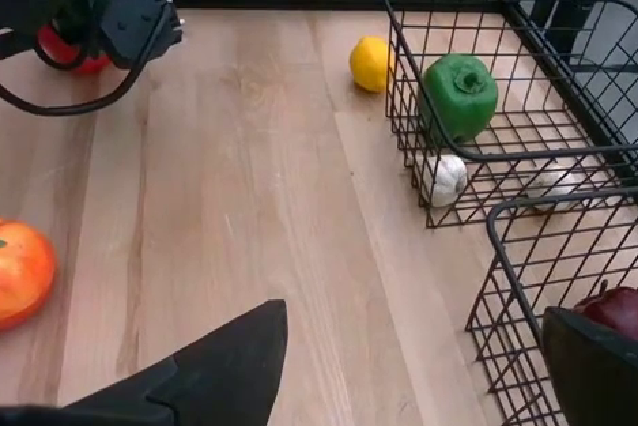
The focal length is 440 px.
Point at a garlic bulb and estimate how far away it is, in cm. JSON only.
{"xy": [452, 178], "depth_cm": 40.2}
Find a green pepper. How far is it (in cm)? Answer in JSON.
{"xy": [459, 80], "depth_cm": 42.7}
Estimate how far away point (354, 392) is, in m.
0.316
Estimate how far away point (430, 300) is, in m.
0.368
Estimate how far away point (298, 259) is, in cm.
37.2
